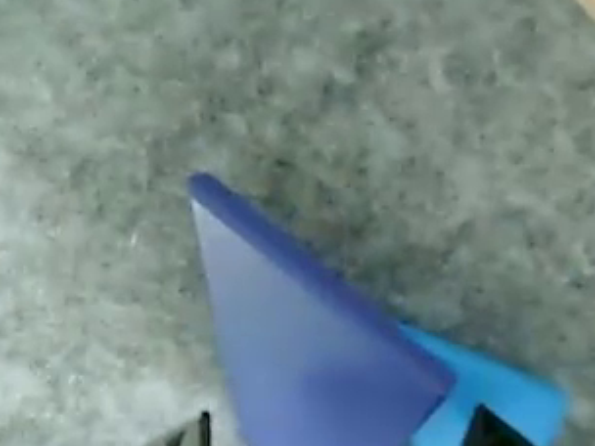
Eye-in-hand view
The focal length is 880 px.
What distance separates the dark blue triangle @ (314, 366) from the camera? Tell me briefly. The depth of the dark blue triangle @ (314, 366) is 13 cm.
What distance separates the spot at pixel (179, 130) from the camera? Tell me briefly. The depth of the spot at pixel (179, 130) is 14 cm.
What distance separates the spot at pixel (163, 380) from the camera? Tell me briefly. The depth of the spot at pixel (163, 380) is 15 cm.
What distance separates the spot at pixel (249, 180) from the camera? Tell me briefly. The depth of the spot at pixel (249, 180) is 14 cm.
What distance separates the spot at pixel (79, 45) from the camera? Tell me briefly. The depth of the spot at pixel (79, 45) is 14 cm.
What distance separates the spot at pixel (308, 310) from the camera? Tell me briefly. The depth of the spot at pixel (308, 310) is 13 cm.
